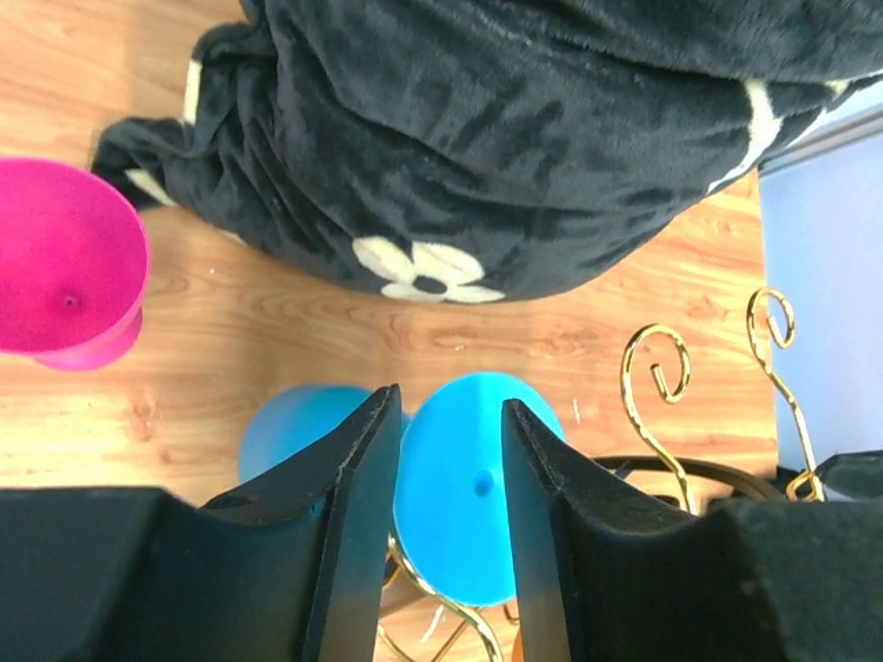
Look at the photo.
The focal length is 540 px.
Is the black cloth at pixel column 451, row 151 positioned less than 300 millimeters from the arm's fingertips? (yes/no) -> yes
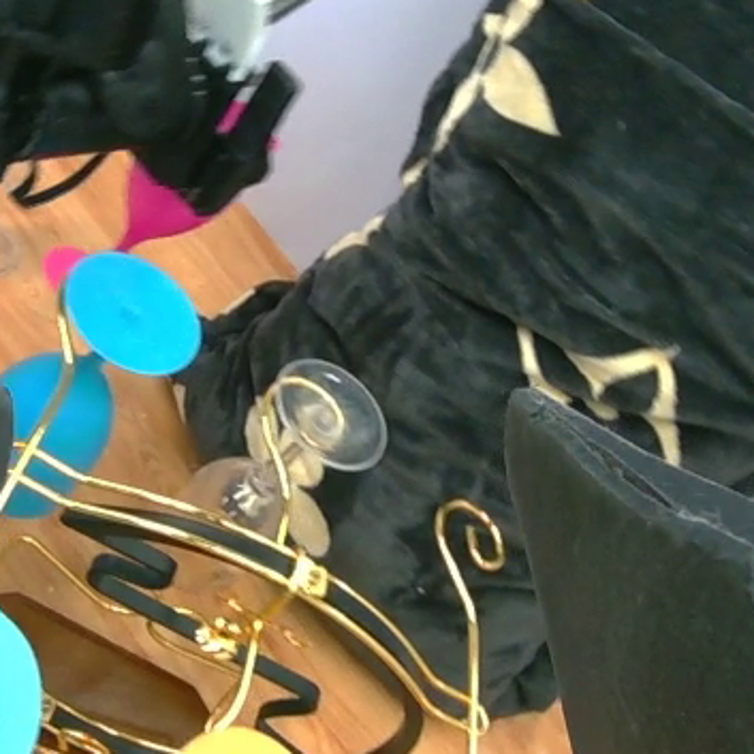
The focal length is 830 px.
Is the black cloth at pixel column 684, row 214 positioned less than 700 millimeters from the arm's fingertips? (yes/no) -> yes
